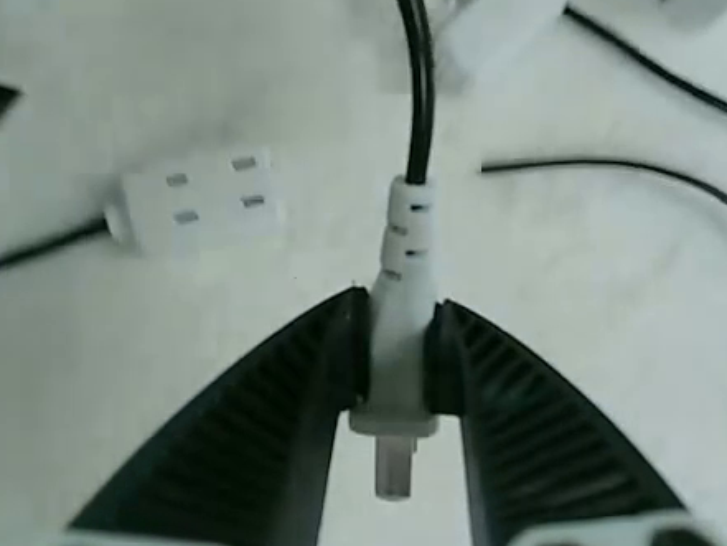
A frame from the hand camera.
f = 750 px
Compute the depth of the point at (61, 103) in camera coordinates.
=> The point at (61, 103) lies at roughly 266 mm from the camera.
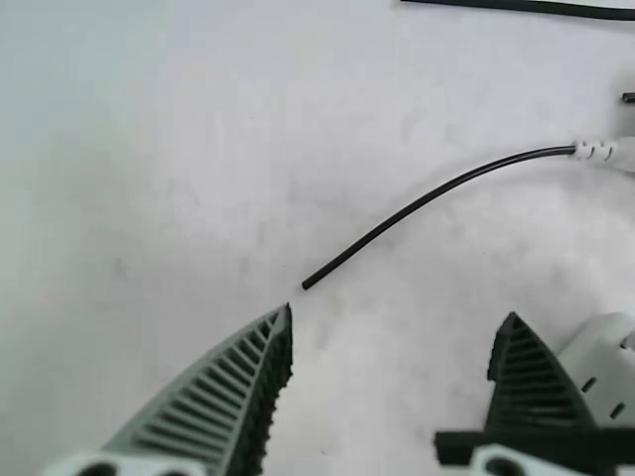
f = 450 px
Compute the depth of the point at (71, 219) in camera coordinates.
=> The point at (71, 219) lies at roughly 190 mm from the camera.
